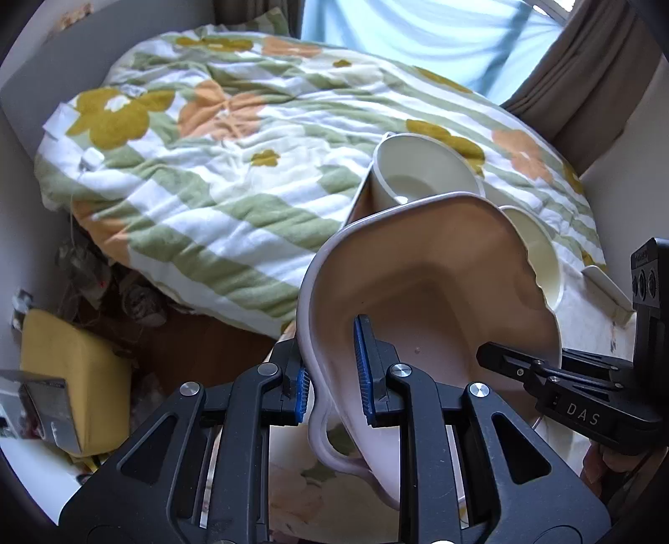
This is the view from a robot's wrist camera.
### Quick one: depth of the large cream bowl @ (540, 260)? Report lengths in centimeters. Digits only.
21.2

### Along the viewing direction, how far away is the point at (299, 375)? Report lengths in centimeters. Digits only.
7.8

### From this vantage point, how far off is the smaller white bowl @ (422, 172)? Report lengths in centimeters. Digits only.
26.2

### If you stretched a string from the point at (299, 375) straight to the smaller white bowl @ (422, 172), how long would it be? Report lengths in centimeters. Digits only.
25.1

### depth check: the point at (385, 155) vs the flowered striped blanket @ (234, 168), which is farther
flowered striped blanket @ (234, 168)

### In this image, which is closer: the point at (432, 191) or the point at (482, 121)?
point at (432, 191)

